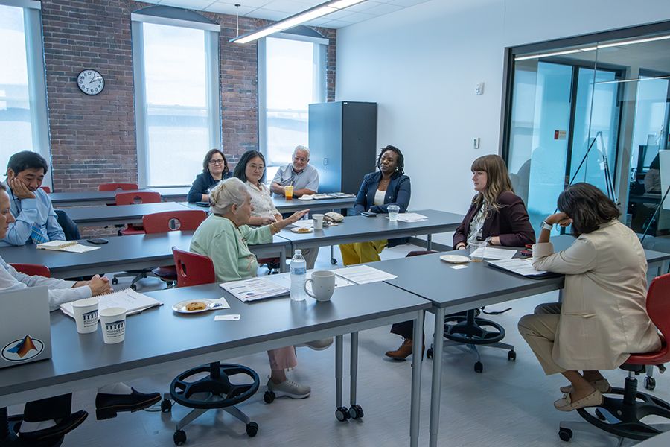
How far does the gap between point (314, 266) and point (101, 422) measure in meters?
2.77

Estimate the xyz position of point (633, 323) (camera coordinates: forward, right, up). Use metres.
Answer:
(2.21, 1.38, -0.46)

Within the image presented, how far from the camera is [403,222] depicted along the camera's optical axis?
4.07m

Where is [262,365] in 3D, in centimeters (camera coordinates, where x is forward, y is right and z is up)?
(311, -47, -92)

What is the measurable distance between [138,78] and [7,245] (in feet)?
14.9

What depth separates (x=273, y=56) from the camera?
779 cm

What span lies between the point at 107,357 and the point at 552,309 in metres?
2.22

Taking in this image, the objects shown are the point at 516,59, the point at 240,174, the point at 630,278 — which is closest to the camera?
the point at 630,278

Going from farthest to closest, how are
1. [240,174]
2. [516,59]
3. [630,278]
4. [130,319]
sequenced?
[516,59] → [240,174] → [630,278] → [130,319]

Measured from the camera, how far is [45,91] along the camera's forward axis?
6.28 metres

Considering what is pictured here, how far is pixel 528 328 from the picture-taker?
8.28ft

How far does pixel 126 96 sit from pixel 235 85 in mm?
1619

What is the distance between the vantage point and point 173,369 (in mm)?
1508

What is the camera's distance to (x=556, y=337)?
93.9 inches

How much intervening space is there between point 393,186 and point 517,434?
106 inches

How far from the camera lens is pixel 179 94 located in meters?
7.20

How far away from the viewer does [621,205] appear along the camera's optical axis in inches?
178

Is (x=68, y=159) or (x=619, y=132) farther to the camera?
(x=68, y=159)

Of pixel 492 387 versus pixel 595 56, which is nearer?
pixel 492 387

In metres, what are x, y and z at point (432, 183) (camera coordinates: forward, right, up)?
(6.57, 1.34, 0.55)

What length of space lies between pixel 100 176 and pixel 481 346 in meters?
5.63

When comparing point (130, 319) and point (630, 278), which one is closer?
point (130, 319)

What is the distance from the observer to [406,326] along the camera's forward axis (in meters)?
3.09
